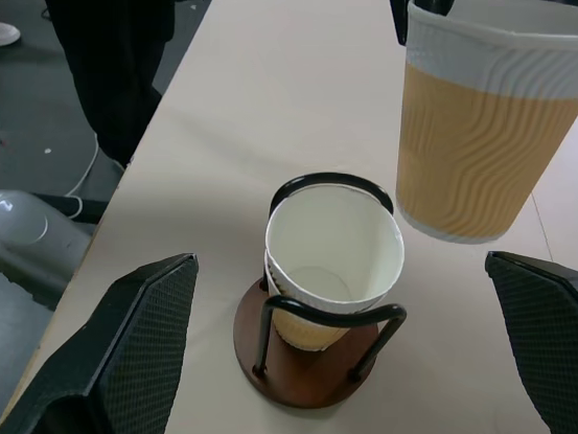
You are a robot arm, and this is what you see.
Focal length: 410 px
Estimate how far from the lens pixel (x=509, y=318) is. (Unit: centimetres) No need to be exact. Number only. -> 9
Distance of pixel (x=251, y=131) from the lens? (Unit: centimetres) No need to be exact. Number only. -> 42
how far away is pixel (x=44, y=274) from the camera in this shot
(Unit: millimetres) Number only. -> 482
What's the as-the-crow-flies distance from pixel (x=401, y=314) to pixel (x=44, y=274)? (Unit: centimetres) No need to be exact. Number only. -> 44
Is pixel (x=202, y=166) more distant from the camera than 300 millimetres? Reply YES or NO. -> YES.
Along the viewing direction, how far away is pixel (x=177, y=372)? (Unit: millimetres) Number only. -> 86
